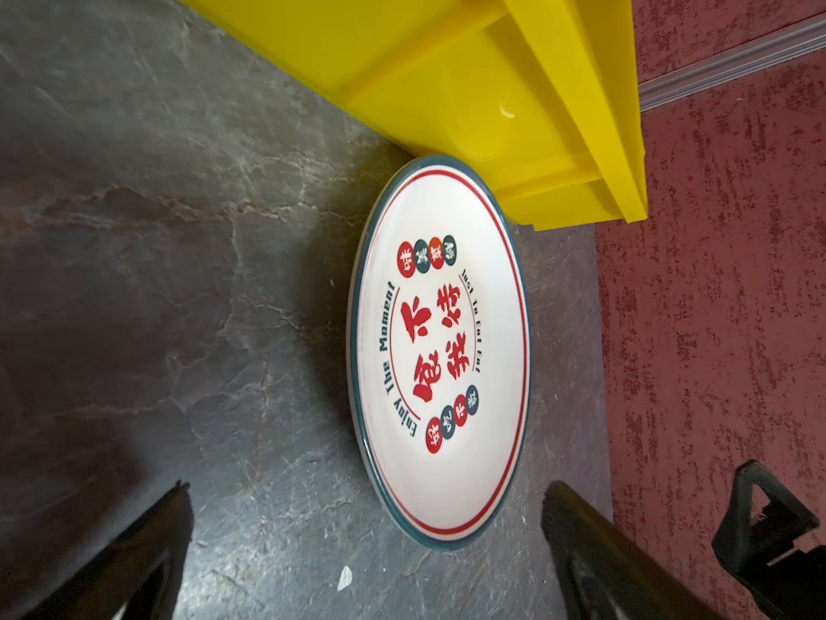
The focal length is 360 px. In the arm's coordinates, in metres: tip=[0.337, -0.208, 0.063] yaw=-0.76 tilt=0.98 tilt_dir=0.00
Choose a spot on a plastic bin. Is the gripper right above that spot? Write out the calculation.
Plastic bin: pixel (468, 66)
Where the gripper would land: (254, 465)
Offset right in the picture: about 0.045 m
Offset up in the picture: about 0.140 m
Picture right, in the arm's axes = (cos(yaw), sin(yaw)) = (cos(-0.76), sin(-0.76)) = (0.725, -0.689)
Picture up, in the arm's axes = (-sin(yaw), cos(yaw)) = (0.689, 0.725)
Move = offset right * picture right + offset up * picture up = 0.045 * (0.725, -0.689) + 0.140 * (0.689, 0.725) = (0.129, 0.070) m
New position = tip + move = (0.337, -0.208) + (0.129, 0.070) = (0.466, -0.138) m
Distance to move = sqrt(0.129^2 + 0.070^2) = 0.147 m
Lined up (within 0.02 m)? 0.147 >= 0.02, so no
